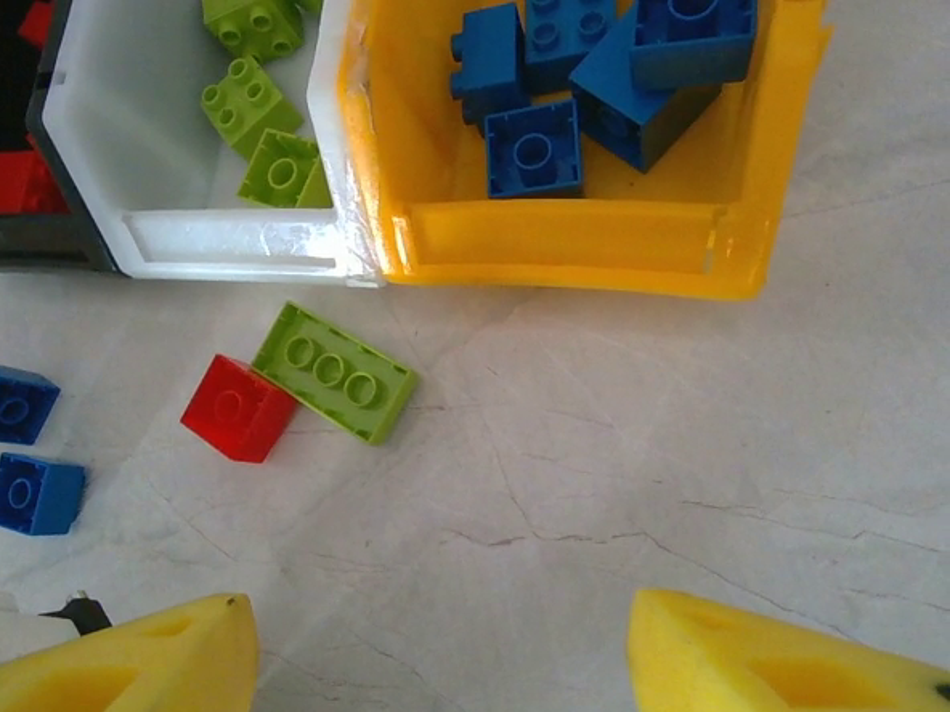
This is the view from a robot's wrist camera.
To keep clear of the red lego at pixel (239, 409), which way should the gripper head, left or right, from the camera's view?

right

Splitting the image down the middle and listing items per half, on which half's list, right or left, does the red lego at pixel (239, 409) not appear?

right

